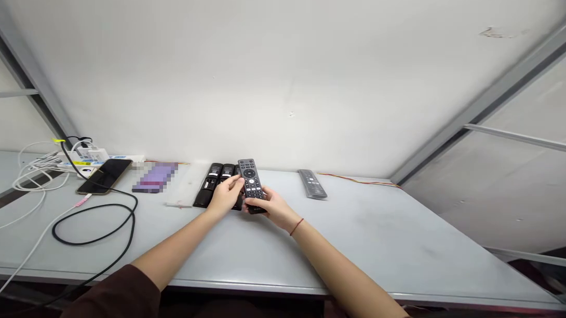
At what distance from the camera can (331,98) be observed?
0.689m

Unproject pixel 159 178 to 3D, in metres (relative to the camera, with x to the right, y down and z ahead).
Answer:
(-0.374, 0.082, 0.429)

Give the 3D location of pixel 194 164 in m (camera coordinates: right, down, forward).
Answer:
(-0.306, 0.029, 0.525)

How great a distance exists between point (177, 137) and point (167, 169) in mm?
152

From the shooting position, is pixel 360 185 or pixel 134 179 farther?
pixel 360 185

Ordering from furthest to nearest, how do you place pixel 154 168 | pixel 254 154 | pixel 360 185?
1. pixel 360 185
2. pixel 254 154
3. pixel 154 168

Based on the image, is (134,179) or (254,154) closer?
(134,179)

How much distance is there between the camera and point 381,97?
0.759m

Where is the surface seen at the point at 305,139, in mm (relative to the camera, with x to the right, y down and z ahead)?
(77, -99, 663)

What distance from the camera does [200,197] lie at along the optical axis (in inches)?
16.09

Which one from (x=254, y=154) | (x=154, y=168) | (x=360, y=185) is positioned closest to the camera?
(x=154, y=168)

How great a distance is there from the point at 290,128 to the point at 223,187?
0.398 metres

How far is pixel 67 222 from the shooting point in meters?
0.247

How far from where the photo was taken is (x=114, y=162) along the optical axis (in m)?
0.432

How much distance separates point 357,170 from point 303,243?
0.492 metres

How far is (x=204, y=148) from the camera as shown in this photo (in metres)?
0.540

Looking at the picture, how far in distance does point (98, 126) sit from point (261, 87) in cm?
57.7

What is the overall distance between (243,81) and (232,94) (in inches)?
2.93

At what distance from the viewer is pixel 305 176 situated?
0.606 metres

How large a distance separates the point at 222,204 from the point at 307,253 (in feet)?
0.628

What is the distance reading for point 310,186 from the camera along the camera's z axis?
0.557 metres

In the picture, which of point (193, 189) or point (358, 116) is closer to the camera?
point (193, 189)

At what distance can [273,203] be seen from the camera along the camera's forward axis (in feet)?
1.176
